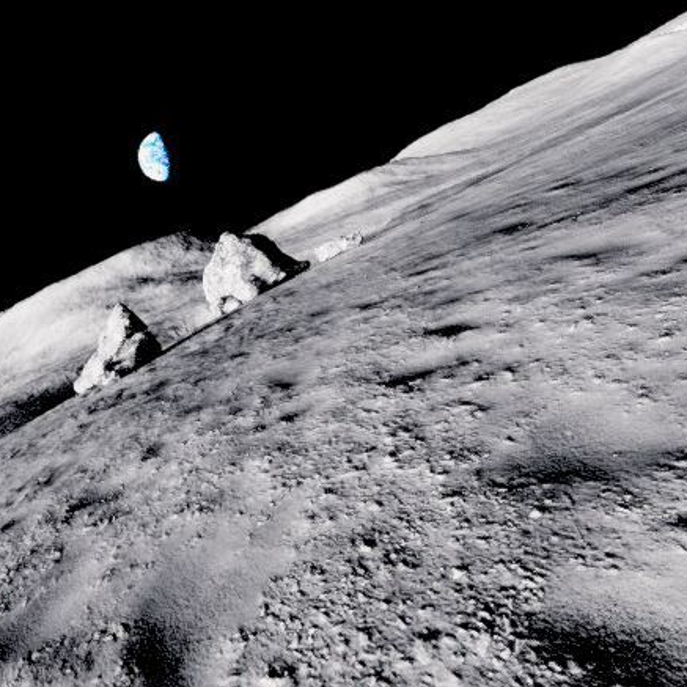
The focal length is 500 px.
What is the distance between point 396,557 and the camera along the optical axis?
279 cm

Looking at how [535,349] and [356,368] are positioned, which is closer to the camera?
[535,349]

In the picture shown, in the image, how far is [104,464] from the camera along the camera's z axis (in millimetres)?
6935

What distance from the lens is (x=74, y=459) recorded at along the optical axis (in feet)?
26.3

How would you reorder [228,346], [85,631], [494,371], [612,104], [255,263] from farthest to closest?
1. [255,263]
2. [612,104]
3. [228,346]
4. [494,371]
5. [85,631]

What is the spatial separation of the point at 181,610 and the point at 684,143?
446 inches

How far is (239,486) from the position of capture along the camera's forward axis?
4423 millimetres

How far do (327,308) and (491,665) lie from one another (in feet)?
29.4

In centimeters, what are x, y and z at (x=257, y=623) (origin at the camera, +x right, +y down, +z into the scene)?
(-49, 155, 277)

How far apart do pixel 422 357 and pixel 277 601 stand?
3057 mm

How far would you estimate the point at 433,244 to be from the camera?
12.6 metres

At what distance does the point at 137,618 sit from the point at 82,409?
13.8 meters

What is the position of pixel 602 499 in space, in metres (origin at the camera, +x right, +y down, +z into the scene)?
(1.26, 0.76, 2.58)

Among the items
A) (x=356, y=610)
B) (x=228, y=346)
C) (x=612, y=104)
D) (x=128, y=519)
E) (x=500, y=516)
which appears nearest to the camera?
(x=356, y=610)

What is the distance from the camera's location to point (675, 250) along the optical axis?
5080mm

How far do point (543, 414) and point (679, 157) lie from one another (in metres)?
7.82

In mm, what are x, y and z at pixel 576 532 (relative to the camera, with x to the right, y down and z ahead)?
(1077, 882, 2460)

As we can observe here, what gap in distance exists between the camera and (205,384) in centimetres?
906

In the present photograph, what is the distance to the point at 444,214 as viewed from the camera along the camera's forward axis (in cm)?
1858

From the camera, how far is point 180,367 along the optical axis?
43.5 feet

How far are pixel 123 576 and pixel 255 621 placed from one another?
1.64 meters

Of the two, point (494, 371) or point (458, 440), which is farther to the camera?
point (494, 371)

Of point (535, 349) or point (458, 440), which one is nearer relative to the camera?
point (458, 440)
